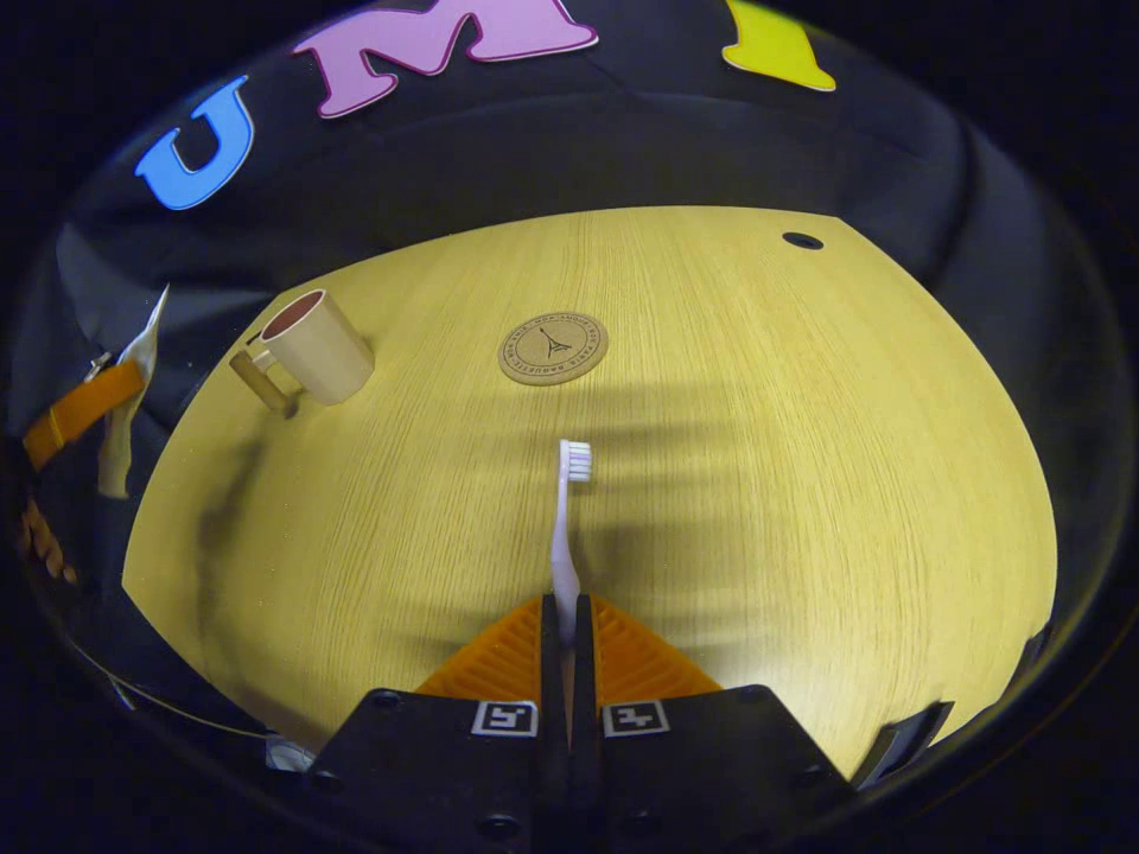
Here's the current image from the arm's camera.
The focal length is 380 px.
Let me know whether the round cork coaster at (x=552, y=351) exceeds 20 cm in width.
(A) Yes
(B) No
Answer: B
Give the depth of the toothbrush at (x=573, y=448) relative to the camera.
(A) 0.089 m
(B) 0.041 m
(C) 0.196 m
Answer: C
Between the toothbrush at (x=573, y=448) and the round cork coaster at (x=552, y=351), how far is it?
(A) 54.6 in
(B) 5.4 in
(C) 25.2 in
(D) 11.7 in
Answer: B
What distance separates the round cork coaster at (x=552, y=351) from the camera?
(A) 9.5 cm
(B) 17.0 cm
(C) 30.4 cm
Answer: C
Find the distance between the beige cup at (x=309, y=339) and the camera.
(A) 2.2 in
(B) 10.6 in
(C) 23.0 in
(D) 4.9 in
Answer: B
